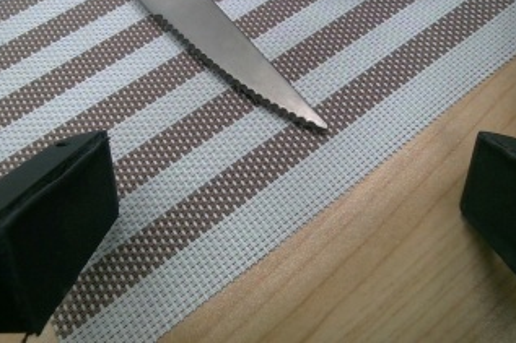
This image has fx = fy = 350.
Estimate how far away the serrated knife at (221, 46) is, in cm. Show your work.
Actual size ≈ 1.6 cm
Opposite edges: (204, 63), (239, 30)
Size in the image = √((239 - 204)² + (63 - 30)²) = 48 px
Depth = focal length × actual size / size in the image = 350 × 1.6 / 48 = 11.7 cm
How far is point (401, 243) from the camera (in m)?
0.09
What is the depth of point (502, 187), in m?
0.07
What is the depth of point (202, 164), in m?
0.10
